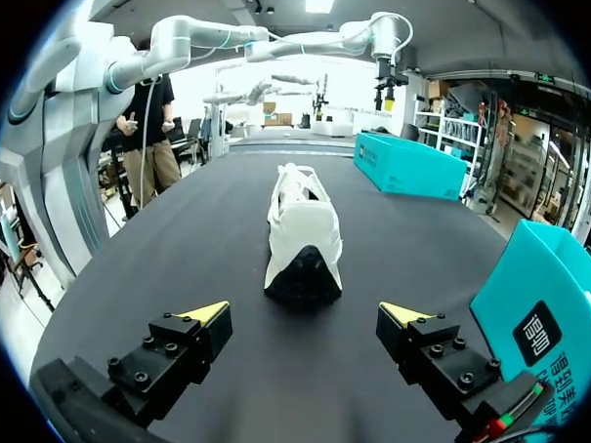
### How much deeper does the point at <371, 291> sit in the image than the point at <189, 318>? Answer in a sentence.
How much farther the point at <371, 291> is than the point at <189, 318> from the camera: 15.7 centimeters.

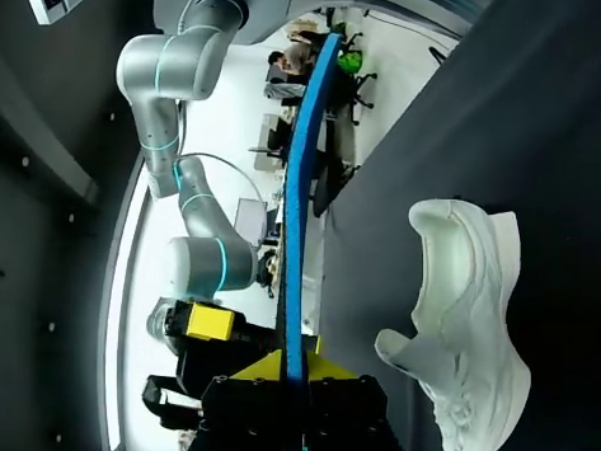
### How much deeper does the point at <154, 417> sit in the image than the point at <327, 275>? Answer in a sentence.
How much farther the point at <154, 417> is than the point at <327, 275> from the camera: 141.7 centimeters.

